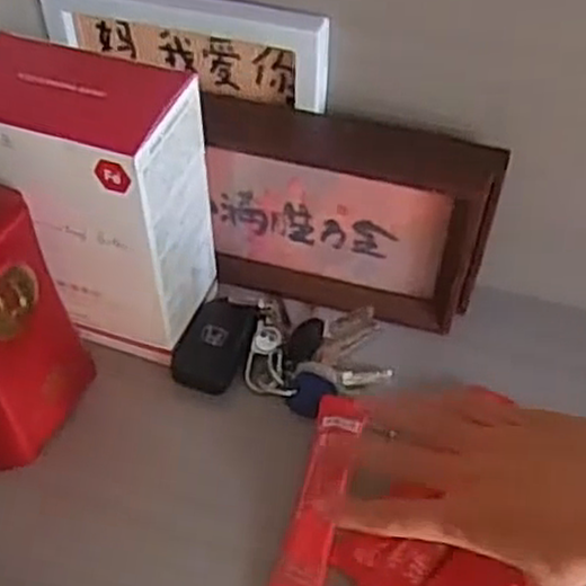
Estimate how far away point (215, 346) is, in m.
0.519
